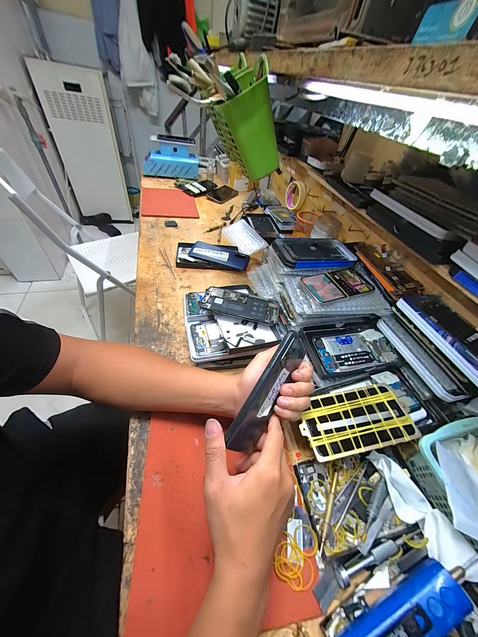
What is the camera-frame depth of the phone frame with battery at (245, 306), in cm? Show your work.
Opposite edges: (203, 295), (278, 314)
True size across the line of sight ≈ 16.1 cm
Size in pixels = √((278 - 203)² + (314 - 295)²) = 77 px
Focal length ≈ 220 px
Distance = focal length · true size / size in pixels = 220 · 16.1 / 77 = 46.0 cm
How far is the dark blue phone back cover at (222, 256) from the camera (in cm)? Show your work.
Opposite edges: (192, 245), (248, 264)
True size across the line of sight ≈ 16.8 cm
Size in pixels = √((248 - 192)² + (264 - 245)²) = 59 px
Distance = focal length · true size / size in pixels = 220 · 16.8 / 59 = 62.6 cm
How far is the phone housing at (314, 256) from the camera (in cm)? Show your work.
Opposite edges: (276, 254), (354, 254)
True size across the line of sight ≈ 17.1 cm
Size in pixels = 354 - 276 = 78 px
Distance = focal length · true size / size in pixels = 220 · 17.1 / 78 = 48.2 cm
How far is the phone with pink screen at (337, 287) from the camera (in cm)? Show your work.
Opposite edges: (301, 279), (374, 290)
True size across the line of sight ≈ 14.5 cm
Size in pixels = √((374 - 301)² + (290 - 279)²) = 74 px
Distance = focal length · true size / size in pixels = 220 · 14.5 / 74 = 43.1 cm
